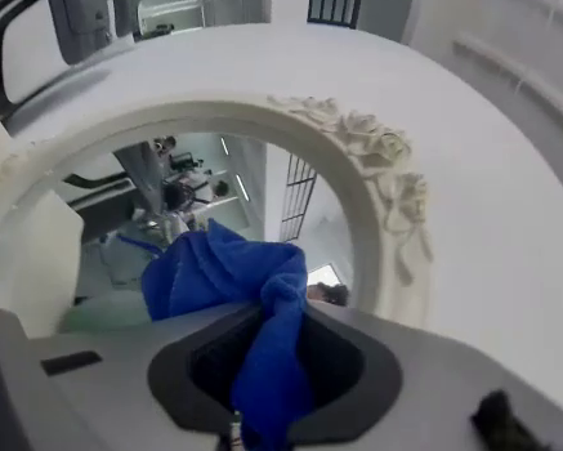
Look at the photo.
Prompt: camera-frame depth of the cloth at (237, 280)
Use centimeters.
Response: roughly 10.7 cm

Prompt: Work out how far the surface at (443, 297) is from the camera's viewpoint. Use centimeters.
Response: roughly 13.1 cm

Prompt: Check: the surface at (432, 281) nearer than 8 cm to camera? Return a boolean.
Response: false

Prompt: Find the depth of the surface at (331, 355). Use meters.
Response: roughly 0.075 m

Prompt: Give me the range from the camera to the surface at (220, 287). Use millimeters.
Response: roughly 106 mm

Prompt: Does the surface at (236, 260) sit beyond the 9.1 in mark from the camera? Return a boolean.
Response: false

